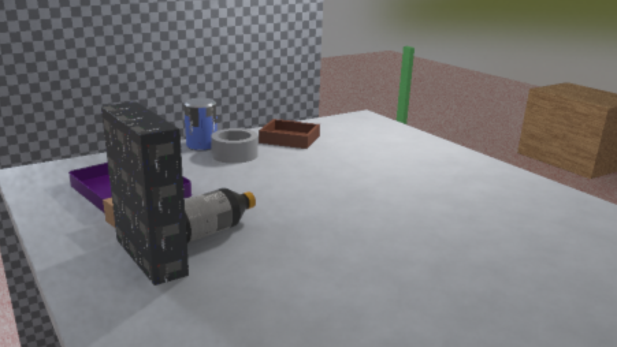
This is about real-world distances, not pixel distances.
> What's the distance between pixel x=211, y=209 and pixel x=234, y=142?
37 cm
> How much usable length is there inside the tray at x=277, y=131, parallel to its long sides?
11 cm
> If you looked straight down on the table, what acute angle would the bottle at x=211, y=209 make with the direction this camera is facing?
45°
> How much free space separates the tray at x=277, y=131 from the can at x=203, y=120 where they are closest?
10 cm
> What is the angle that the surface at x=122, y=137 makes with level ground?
90°
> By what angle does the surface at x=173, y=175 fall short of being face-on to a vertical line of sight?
90°
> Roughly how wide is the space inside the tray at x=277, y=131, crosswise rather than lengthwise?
9 cm
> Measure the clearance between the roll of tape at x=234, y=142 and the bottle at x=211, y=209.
27 cm
